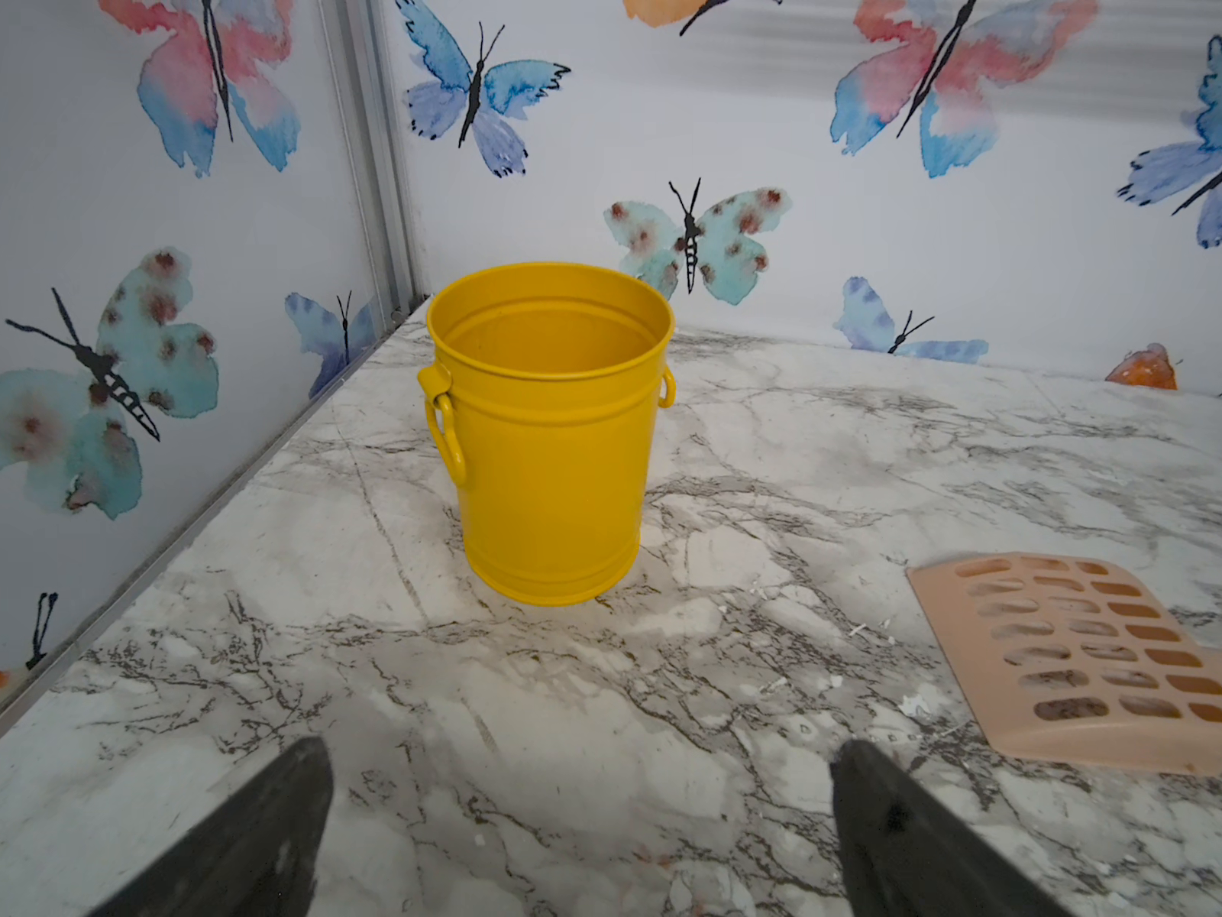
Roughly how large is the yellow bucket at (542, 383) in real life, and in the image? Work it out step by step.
Physical span ≈ 14.6 cm
Edge pixels: (547, 264), (547, 604)
Span in the image = 604 - 264 = 340 px
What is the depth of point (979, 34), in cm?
34.2
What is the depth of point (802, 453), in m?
0.325
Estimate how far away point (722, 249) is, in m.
0.449
